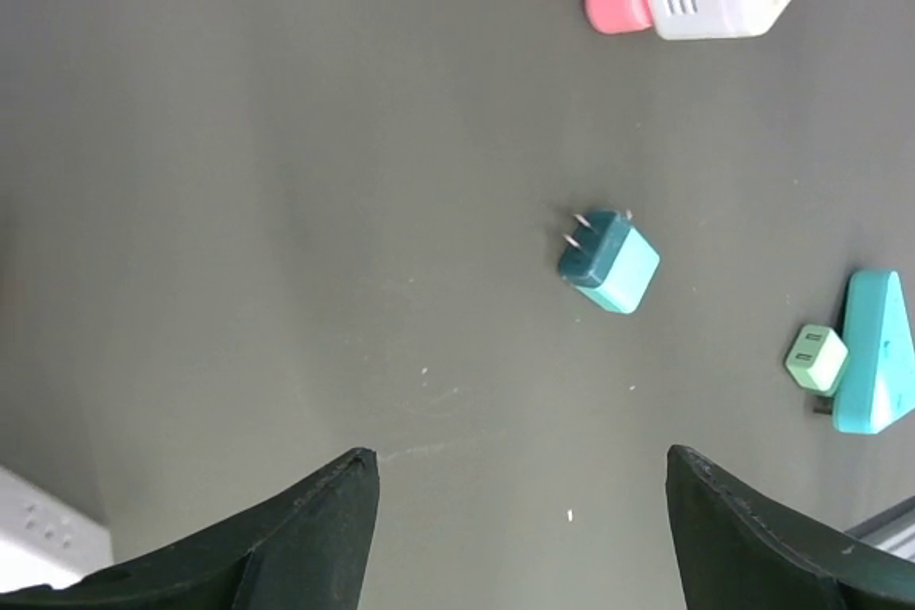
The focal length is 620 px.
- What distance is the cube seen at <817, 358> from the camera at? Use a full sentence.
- The depth of the cube seen at <817, 358> is 18.6 in.
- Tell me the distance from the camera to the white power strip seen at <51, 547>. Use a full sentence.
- Along the camera's viewing axis, the white power strip seen at <51, 547> is 7.7 in out.
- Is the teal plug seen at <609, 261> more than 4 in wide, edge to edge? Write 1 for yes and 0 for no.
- 0
